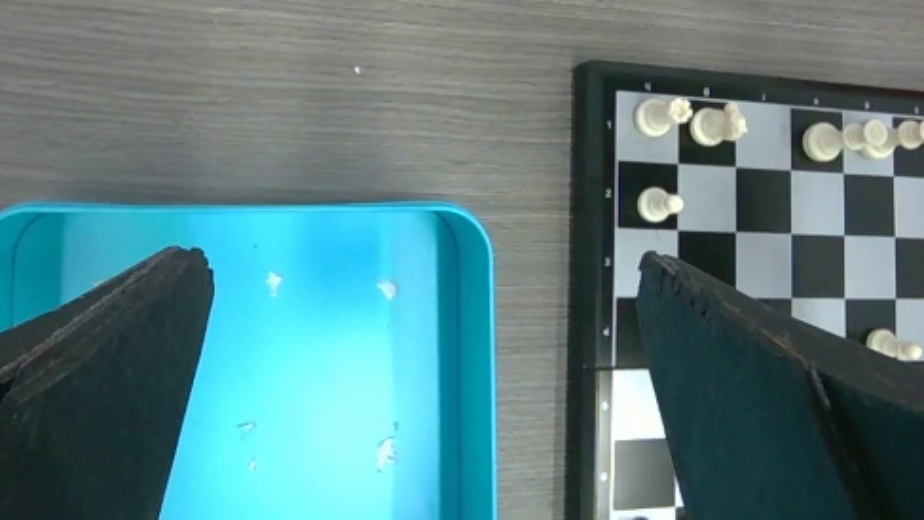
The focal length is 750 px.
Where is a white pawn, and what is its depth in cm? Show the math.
Location: (657, 116)
Edge pixels: (634, 118), (691, 115)
Apparent span = √((691 - 634)² + (118 - 115)²) = 57 px
Physical span ≈ 2.8 cm
Distance = focal length · physical span / apparent span = 750 · 2.8 / 57 = 36.8 cm
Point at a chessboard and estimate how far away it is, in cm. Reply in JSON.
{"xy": [847, 241], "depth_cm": 37.3}
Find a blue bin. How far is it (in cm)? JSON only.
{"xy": [329, 501], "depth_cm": 32.0}
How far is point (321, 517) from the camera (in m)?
0.319
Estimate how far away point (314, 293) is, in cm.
32.5
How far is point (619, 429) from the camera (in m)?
0.338
